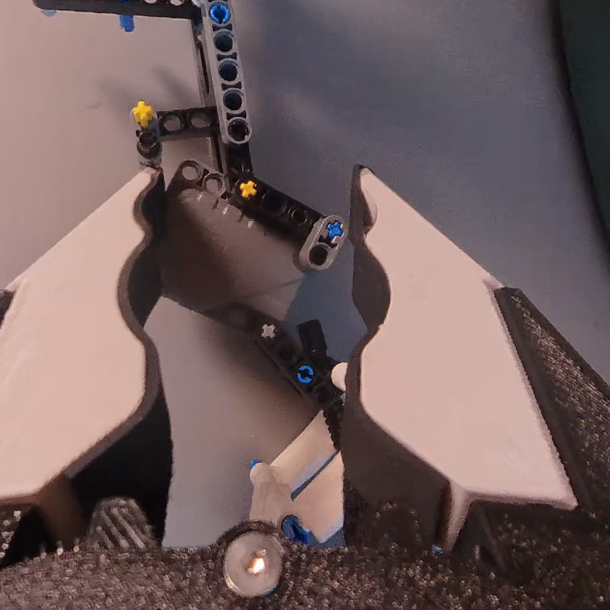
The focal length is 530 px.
Input: How far is the point at [276, 523] to the point at [303, 74] (centimetres)? Round it.
Output: About 16 cm apart.
Input: Could you estimate how far the point at [276, 523] is from the camera (centimetres)? Round it.
Output: I'd say 16 cm.
Input: Does the camera see the point at [273, 221] at a greater distance than the point at [303, 74]? Reply YES or NO.
Output: NO
Input: camera to the point at [339, 557] distance pls
Give it in centimetres. Round it.
Output: 6 cm or so.
